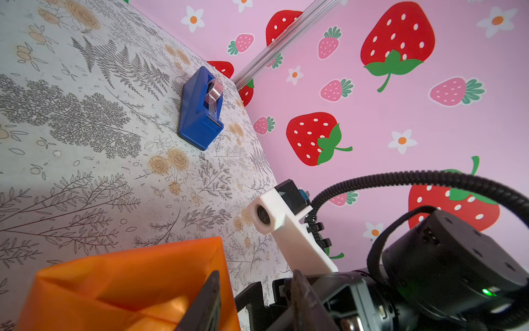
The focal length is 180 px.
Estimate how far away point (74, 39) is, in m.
0.244
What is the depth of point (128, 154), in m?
0.238
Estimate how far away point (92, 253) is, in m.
0.169
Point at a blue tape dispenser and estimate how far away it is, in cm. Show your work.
Pixel: (201, 128)
Endpoints: (198, 148), (208, 70)
Apparent size = √((208 − 198)² + (148 − 70)²) = 79 px
Real size ≈ 15.3 cm
Depth = focal length × real size ÷ apparent size = 180 × 15.3 ÷ 79 = 34.9 cm
